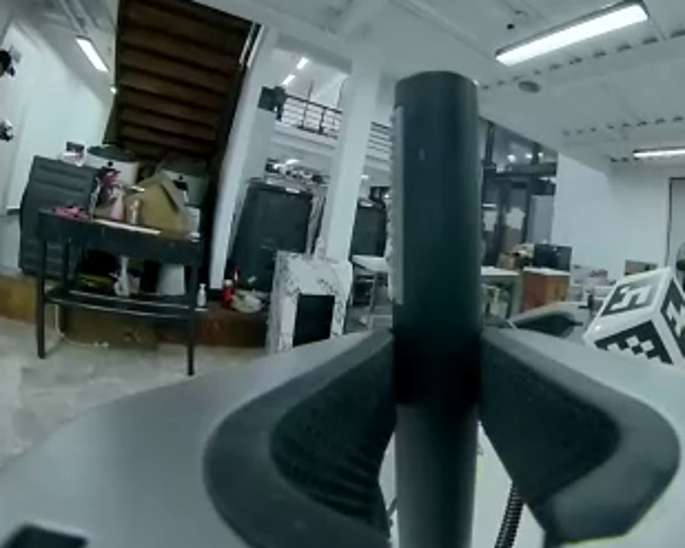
Please tell me whether the spot at <524, 214> or the spot at <657, 58> is farther from the camera.
spot at <524, 214>
How far does the camera sit from the spot at <655, 114>? I need it in cm. Number only.
242
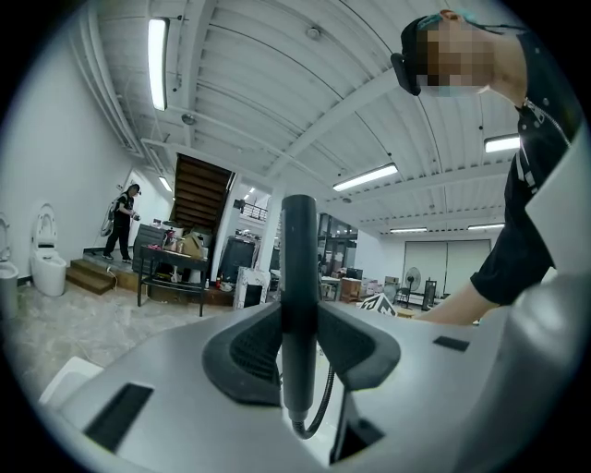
Please tell me whether the spot at <319, 188> or the spot at <339, 295> is farther from the camera.
spot at <339, 295>
How far does the camera sit from the spot at <401, 226>? I need it in cm. Number only.
393
